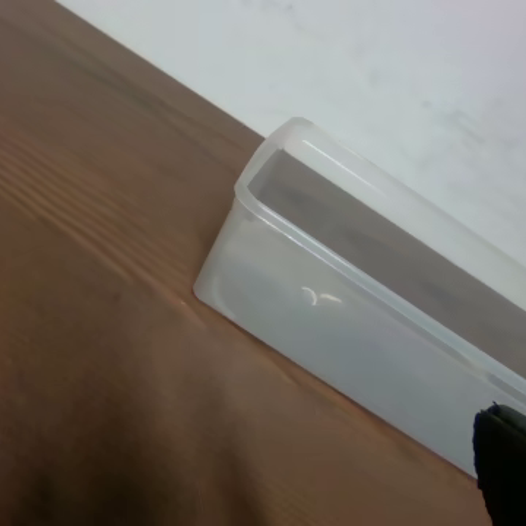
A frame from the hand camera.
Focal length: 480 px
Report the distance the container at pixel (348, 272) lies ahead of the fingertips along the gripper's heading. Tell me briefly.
17.7 centimetres or so.
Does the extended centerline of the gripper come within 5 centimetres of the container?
no
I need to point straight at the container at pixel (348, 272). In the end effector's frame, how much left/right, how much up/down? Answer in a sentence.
It's 5.8 centimetres to the right and 5.4 centimetres down in the gripper's frame.
